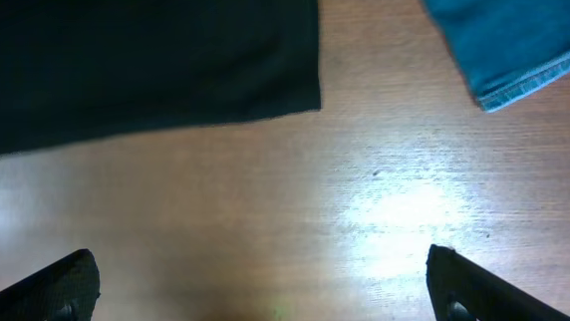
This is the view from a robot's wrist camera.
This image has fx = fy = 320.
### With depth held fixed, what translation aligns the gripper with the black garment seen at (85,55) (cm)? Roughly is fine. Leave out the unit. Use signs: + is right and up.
[-12, +4]

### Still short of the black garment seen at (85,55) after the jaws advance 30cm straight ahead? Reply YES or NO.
NO.

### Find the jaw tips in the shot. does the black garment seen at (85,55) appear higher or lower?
Higher.

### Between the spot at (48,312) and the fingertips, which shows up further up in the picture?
The fingertips.

